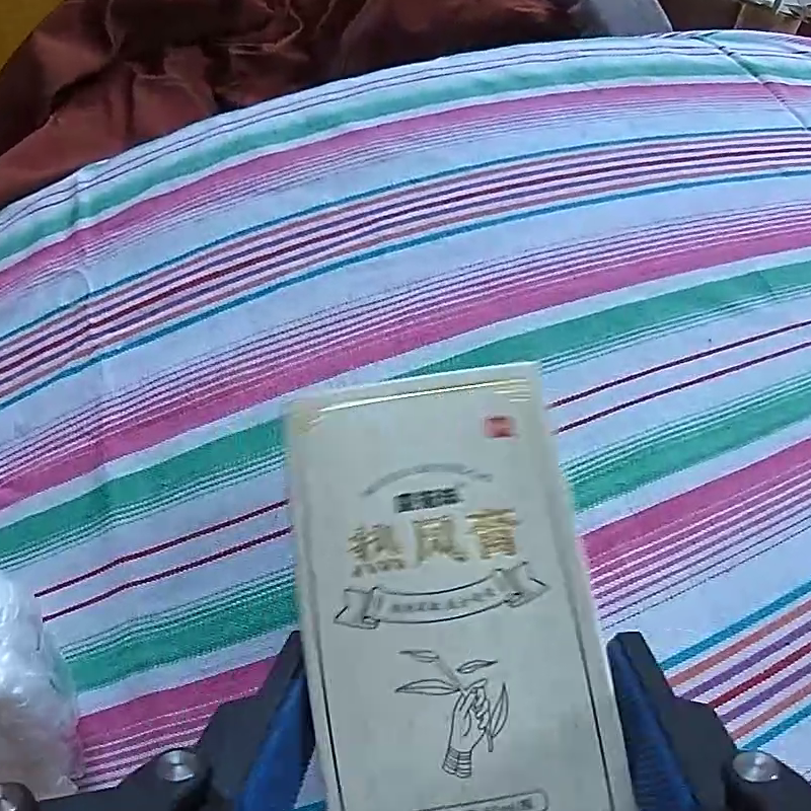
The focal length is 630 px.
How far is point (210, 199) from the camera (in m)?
0.210
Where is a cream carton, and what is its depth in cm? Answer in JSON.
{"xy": [453, 634], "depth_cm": 10.2}
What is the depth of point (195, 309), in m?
0.190
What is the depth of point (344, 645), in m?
0.102
